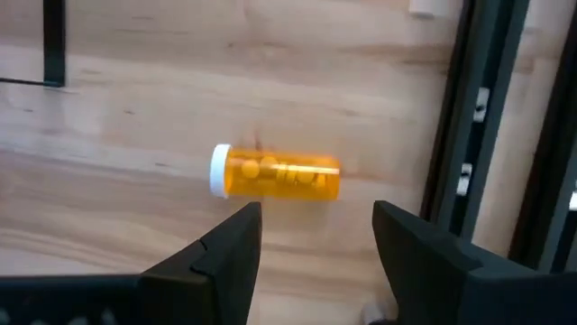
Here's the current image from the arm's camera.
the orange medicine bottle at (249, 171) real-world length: 7 cm
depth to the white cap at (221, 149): 14 cm
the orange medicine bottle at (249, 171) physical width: 2 cm
